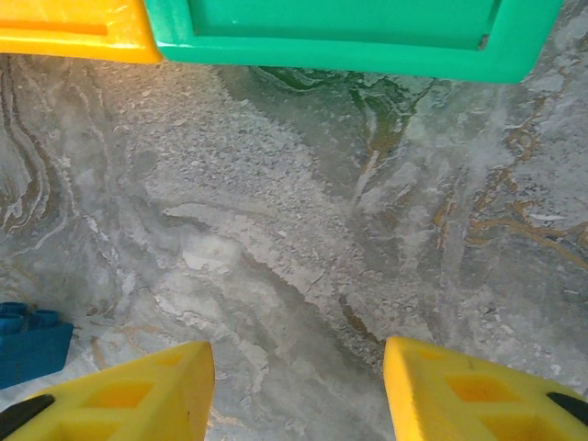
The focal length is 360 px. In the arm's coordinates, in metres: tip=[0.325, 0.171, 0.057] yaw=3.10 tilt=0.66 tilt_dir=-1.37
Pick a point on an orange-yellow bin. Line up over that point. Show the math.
Orange-yellow bin: pixel (105, 29)
Where the gripper would land: (318, 337)
Gap right in the image ≈ -0.067 m
Gap up in the image ≈ 0.107 m
Image right, in the arm's axes = (cos(yaw), sin(yaw)) = (cos(3.10), sin(3.10)) = (-0.999, 0.042)
Image up, in the arm's axes = (-sin(yaw), cos(yaw)) = (-0.042, -0.999)
Move = gap right * image right + gap up * image up = -0.067 * (-0.999, 0.042) + 0.107 * (-0.042, -0.999) = (0.062, -0.110) m
Goal = tip + move = (0.325, 0.171) + (0.062, -0.110) = (0.387, 0.061) m
Length of the move = sqrt(0.062^2 + (-0.110)^2) = 0.126 m
Already lined up (within 0.02 m)? 0.126 >= 0.02, so no
